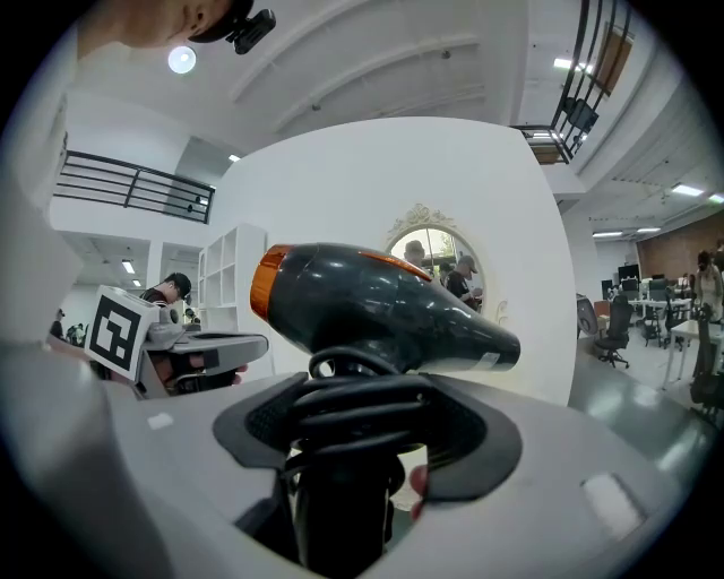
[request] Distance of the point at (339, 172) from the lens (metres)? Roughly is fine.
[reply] 0.95 m
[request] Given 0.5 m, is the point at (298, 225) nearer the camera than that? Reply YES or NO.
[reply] NO
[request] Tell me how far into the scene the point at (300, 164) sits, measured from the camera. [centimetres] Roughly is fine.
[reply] 117 cm
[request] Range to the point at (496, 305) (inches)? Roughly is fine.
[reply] 22 in
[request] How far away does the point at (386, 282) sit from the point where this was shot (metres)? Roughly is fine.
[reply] 0.09 m
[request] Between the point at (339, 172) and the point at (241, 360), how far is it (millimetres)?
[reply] 1139 mm
